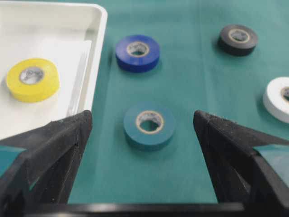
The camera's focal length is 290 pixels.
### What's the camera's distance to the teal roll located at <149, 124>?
40.9 centimeters

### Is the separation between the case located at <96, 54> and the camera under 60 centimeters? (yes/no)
yes

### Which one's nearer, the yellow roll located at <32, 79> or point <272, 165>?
point <272, 165>

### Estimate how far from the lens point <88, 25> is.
52.9 centimeters

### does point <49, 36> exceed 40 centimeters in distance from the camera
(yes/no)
yes

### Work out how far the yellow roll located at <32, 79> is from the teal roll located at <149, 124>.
18.7 centimeters

